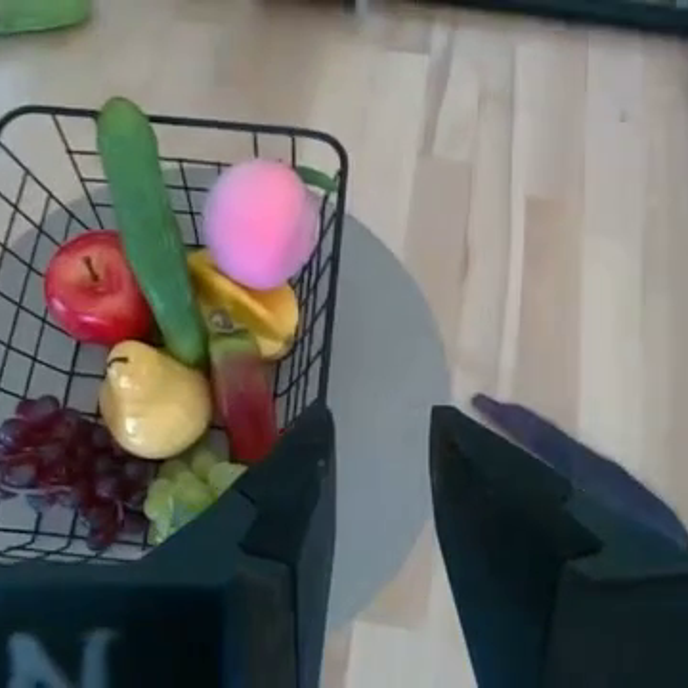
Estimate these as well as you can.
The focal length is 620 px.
**Which direction, left or right, in the camera's frame, would you tell someone to slide the gripper so it sits level with the cucumber side to side?**
left

**To move the cucumber farther from the middle of the picture, which way would it have to go, left or right?**
left

